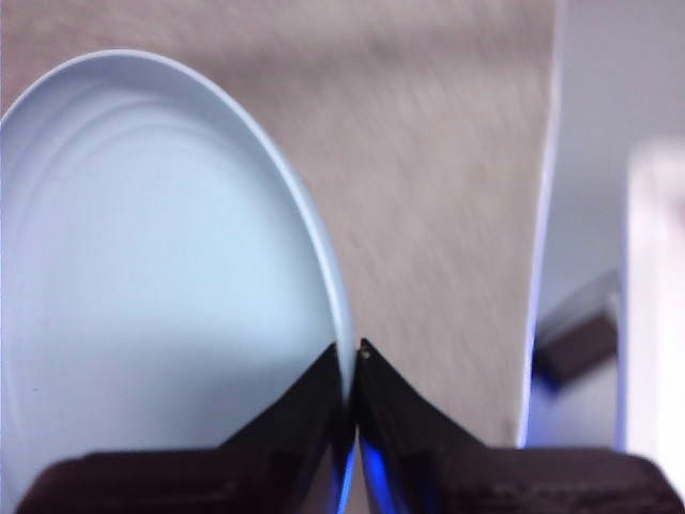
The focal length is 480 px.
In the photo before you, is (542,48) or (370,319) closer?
(370,319)

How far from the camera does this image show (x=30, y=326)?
20.5 cm

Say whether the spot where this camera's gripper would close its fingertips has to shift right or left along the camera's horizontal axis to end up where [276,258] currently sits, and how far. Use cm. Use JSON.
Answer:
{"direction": "left", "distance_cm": 2.3}

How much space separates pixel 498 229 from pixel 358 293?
0.353 feet

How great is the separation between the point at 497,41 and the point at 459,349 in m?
0.296

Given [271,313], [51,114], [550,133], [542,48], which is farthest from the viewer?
[542,48]

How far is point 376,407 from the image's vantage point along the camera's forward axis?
93 mm

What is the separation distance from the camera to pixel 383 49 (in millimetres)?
481

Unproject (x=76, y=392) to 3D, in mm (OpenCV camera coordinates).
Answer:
(-109, 53, 194)

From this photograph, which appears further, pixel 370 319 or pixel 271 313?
pixel 370 319

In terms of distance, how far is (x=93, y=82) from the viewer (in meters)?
0.167

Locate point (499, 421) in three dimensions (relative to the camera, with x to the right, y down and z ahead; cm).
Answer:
(8.4, 9.3, 27.6)

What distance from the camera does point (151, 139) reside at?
171 mm

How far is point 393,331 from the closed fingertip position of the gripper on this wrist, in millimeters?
188

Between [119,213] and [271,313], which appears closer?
[271,313]

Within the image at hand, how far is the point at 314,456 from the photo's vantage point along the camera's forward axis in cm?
8.3

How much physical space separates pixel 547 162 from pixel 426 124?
10.4 centimetres

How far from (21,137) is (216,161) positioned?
8.5 centimetres

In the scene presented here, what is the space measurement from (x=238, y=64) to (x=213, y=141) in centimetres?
41.4

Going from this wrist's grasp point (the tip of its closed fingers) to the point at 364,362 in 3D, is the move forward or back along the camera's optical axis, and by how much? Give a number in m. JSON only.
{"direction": "back", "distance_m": 0.019}

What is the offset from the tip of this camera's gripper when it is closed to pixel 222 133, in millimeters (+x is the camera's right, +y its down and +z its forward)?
(-41, -67, 24)

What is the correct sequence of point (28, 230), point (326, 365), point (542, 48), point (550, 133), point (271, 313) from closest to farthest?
point (326, 365)
point (271, 313)
point (28, 230)
point (550, 133)
point (542, 48)

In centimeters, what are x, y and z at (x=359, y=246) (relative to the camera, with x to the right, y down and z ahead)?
(0.6, -0.8, 36.2)

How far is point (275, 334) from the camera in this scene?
15.1 cm

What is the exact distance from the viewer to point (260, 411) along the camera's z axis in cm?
15.2

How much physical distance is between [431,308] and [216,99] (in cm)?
21.1

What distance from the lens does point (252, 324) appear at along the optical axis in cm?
15.6
